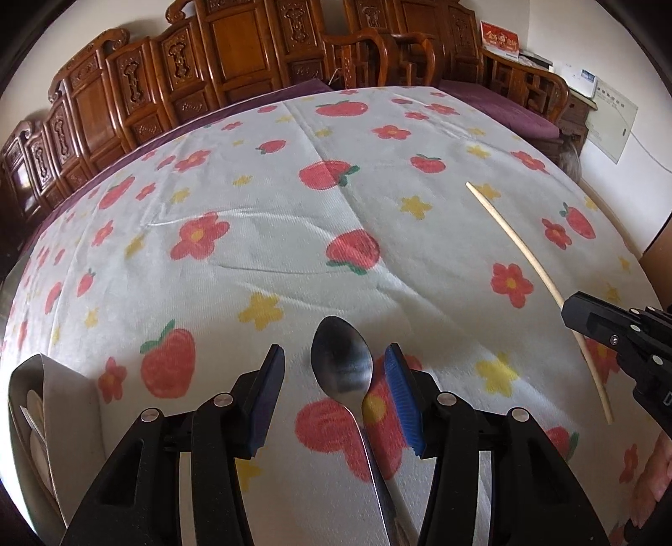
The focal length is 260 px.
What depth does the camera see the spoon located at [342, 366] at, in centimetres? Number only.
11.8
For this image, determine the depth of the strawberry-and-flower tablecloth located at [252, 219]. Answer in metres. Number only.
0.194
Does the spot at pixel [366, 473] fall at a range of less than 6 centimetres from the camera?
no
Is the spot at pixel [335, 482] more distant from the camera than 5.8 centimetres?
yes
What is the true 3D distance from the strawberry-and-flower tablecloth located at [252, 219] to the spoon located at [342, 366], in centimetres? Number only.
13.7
